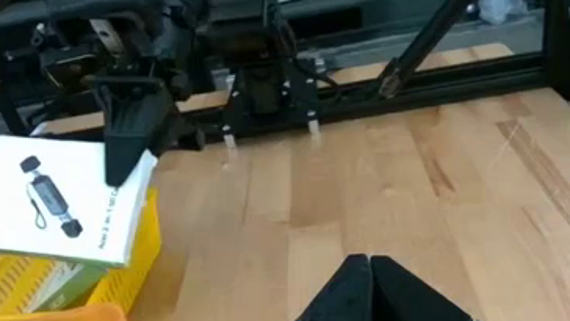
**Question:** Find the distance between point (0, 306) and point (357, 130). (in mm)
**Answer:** Around 408 millimeters, point to point.

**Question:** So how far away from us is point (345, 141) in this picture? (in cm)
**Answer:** About 60.0 centimeters from the camera.

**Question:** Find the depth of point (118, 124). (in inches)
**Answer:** Its depth is about 14.8 inches.

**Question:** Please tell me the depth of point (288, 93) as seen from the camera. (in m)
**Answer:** 0.643 meters, roughly.

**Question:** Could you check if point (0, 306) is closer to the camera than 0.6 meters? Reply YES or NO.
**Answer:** YES

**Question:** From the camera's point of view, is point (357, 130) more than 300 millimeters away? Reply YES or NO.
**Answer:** YES

